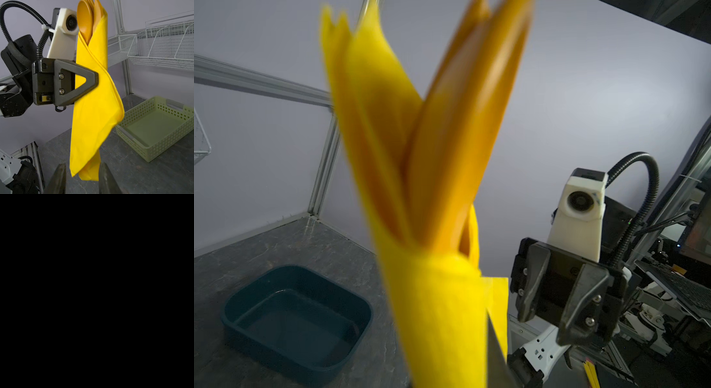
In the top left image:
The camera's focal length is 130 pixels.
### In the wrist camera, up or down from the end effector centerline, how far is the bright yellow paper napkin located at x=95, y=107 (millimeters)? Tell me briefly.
It's 7 mm up.

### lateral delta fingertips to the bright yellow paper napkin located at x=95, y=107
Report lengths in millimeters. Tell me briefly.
From here, 17 mm right.

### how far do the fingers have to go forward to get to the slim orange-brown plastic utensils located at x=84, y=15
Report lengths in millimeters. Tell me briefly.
128 mm from the fingertips.

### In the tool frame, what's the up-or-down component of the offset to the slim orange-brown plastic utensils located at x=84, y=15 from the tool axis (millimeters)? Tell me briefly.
Estimate: 95 mm up.

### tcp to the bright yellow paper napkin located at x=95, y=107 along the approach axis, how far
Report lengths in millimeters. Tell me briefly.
It's 68 mm.

